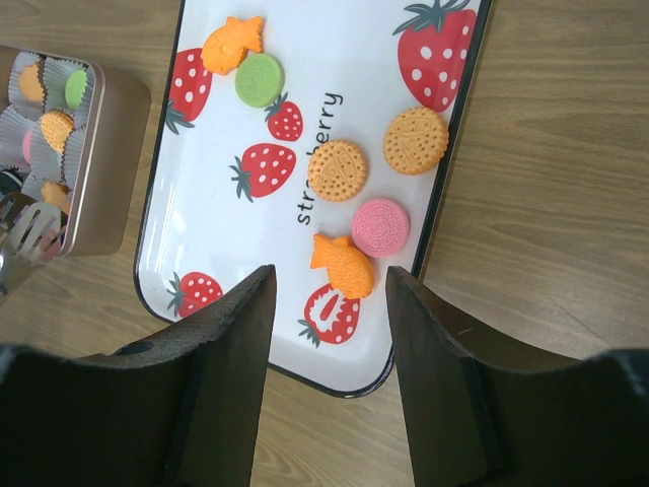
Which side of the gripper, from the camera's view, would a correct description put the green disc at x=260, y=73 on, left or right? Left.
If the green disc at x=260, y=73 is the target, is a leftward correction in the camera view the wrong move? No.
